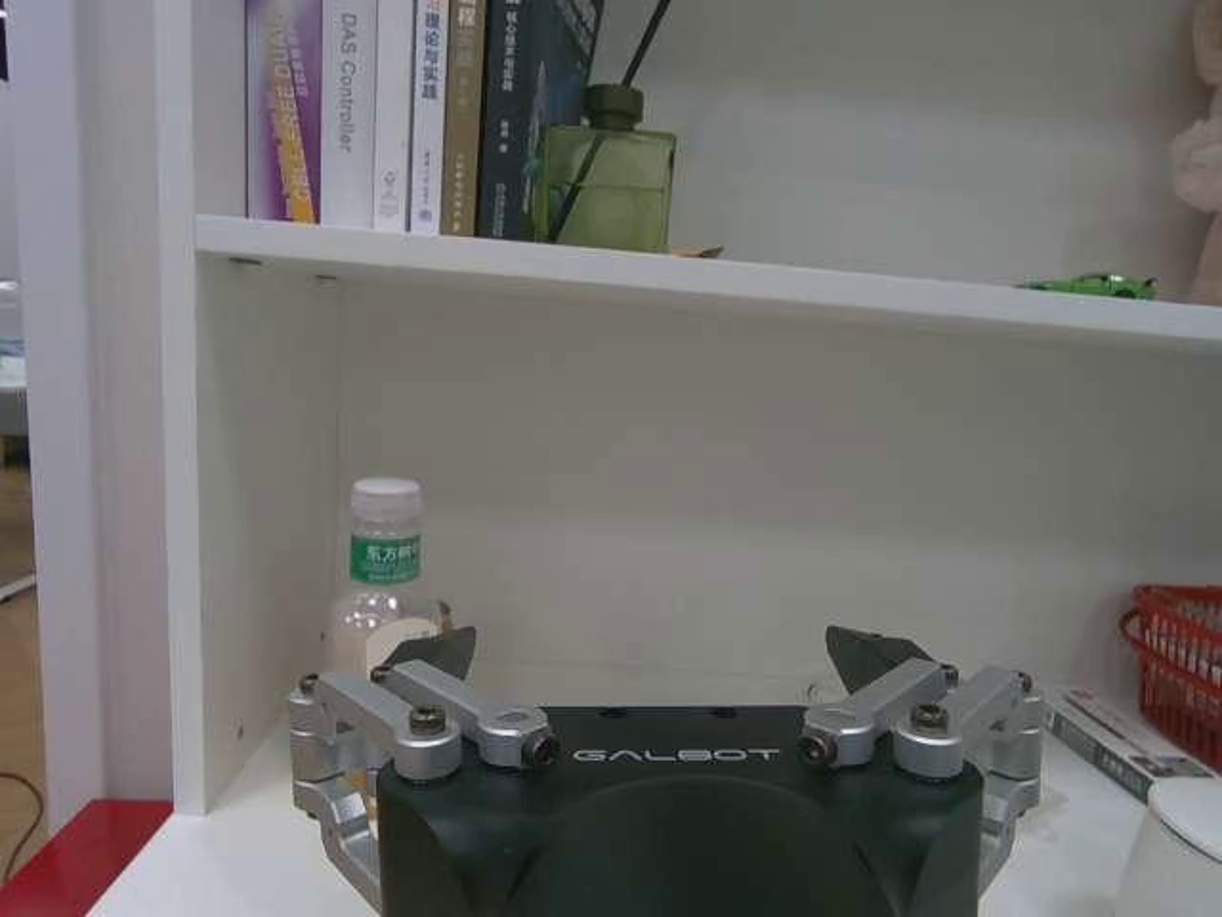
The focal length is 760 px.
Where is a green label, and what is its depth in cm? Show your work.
Location: (379, 558)
Edges: (350, 559), (419, 559)
Size in the image = 419 - 350 = 69 px
Physical size ≈ 3.9 cm
Depth = focal length · physical size / size in the image = 760 · 3.9 / 69 = 43.0 cm
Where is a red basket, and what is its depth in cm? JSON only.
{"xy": [1173, 629], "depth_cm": 62.2}
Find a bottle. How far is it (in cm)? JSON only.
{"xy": [608, 170], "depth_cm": 49.9}
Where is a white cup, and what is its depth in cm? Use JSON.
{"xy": [1173, 874], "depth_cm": 35.3}
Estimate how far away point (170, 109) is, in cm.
37.5
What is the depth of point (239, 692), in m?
0.485
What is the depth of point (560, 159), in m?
0.499
